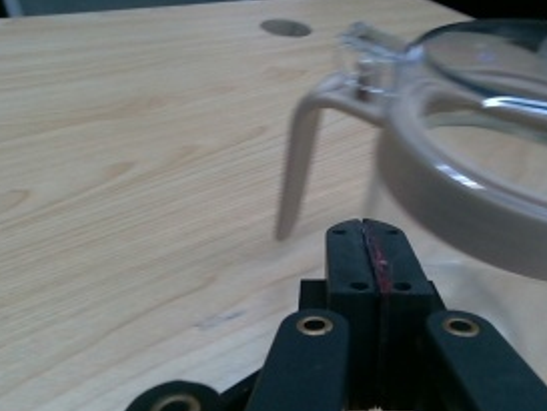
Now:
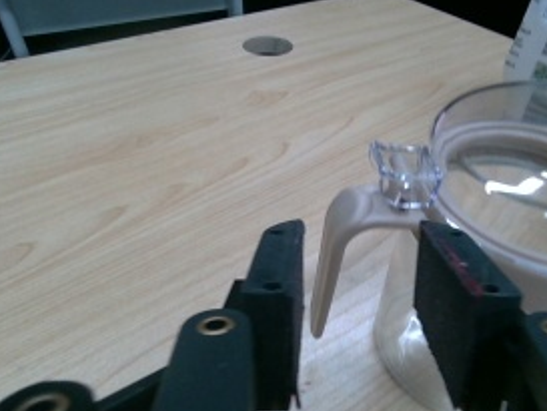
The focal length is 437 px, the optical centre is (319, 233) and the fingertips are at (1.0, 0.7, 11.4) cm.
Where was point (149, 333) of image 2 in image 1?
[153, 290]
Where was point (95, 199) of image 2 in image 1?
[99, 153]
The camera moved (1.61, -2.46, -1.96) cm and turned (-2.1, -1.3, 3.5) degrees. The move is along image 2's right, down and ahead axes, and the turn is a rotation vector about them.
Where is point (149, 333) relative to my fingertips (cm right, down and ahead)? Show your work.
Same point in image 1: (153, 290)
Lens distortion: small
Corrected for the turn = (153, 290) rotated by (2.1, 1.3, -3.5) degrees = (168, 283)
Shift in y = 283 - 333 = -50 px
Pixels from centre = 283 - 233 = 50 px
Depth = (focal length * move down - pixels from centre * move ahead) / shift = (437 * (-2.46) - 50 * (-1.96)) / (-50) = (-1075.02 - (-98)) / (-50) = -977.02 / (-50) = 19.5 cm
Right of the camera = (x - centre x) * depth / focal length = (149 - 319) * 19.5 / 437 = -7.6 cm
Down from the camera = (y - centre y) * depth / focal length = (333 - 233) * 19.5 / 437 = 4.5 cm
From the fingertips = (right, down, depth) - fingertips = (-7.6, 4.5, 19.5) - (1.0, 0.7, 11.4) = (-8.6, 3.8, 8.1) cm
If I closed now, would that point be between the fingertips? no
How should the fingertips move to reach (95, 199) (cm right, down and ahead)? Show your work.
Same point in image 1: (99, 153)
Lens distortion: small
Corrected for the turn = (99, 153) rotated by (2.1, 1.3, -3.5) degrees = (105, 151)
Shift in y = 151 - 199 = -48 px
Pixels from centre = 151 - 233 = -82 px
Depth = (focal length * move down - pixels from centre * move ahead) / shift = (437 * (-2.46) - (-82) * (-1.96)) / (-48) = (-1075.02 - 160.72) / (-48) = -1235.74 / (-48) = 25.7 cm
Right of the camera = (x - centre x) * depth / focal length = (95 - 319) * 25.7 / 437 = -13.2 cm
Down from the camera = (y - centre y) * depth / focal length = (199 - 233) * 25.7 / 437 = -2.0 cm
From the fingertips = (right, down, depth) - fingertips = (-13.2, -2.0, 25.7) - (1.0, 0.7, 11.4) = (-14.2, -2.7, 14.3) cm
If I closed now, would that point be between the fingertips? no
